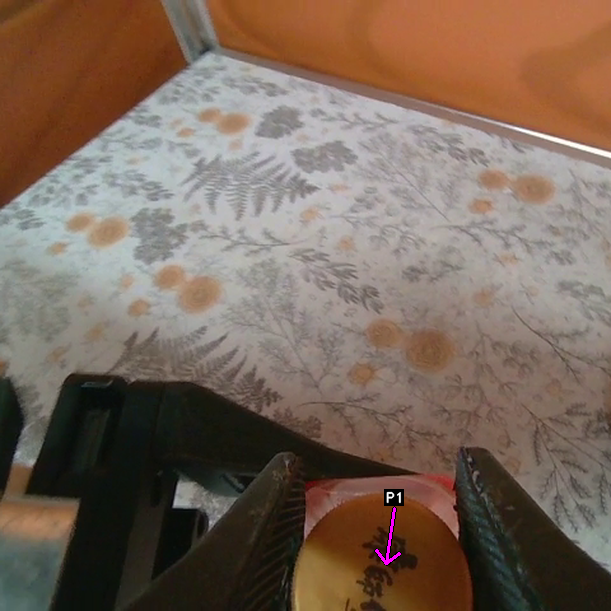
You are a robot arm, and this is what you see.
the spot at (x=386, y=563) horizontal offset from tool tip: 0.1cm right
